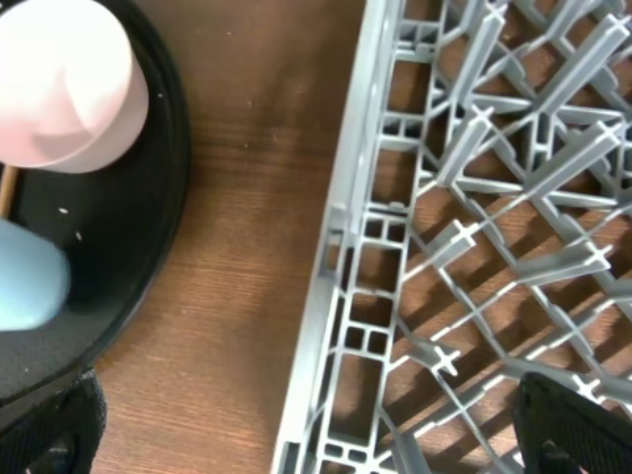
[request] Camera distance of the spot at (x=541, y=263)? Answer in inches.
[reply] About 8.6 in.
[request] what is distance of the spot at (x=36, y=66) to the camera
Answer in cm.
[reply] I'd estimate 29.5 cm.
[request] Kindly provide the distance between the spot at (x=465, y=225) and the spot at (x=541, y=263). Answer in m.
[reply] Somewhere around 0.055 m.
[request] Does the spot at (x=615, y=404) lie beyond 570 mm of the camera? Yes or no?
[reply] No.
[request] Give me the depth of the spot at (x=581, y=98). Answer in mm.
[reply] Close to 270 mm.
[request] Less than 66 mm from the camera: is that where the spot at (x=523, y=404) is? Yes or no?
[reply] No.
